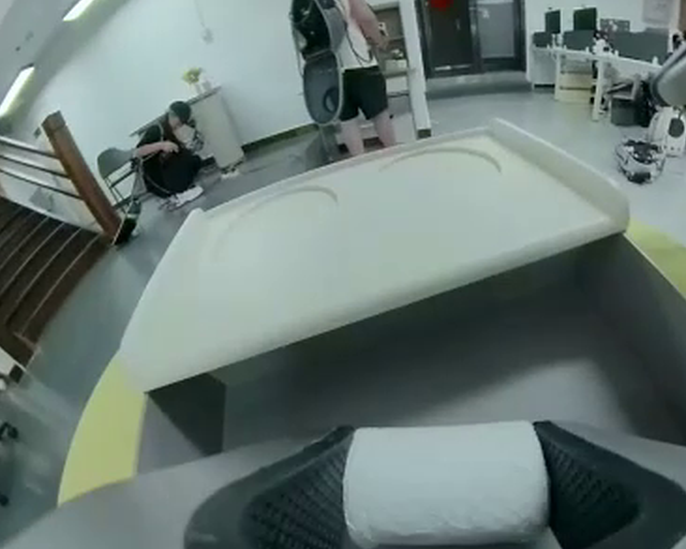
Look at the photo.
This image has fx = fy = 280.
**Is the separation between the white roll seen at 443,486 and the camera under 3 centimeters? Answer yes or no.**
no

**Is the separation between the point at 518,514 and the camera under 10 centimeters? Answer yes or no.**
yes

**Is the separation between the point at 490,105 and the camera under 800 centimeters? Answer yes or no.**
yes

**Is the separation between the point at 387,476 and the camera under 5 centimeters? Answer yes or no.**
no

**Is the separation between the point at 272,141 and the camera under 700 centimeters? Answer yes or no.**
yes

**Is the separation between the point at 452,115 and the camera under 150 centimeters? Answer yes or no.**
no

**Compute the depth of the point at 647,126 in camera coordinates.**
It's 173.9 centimeters away.

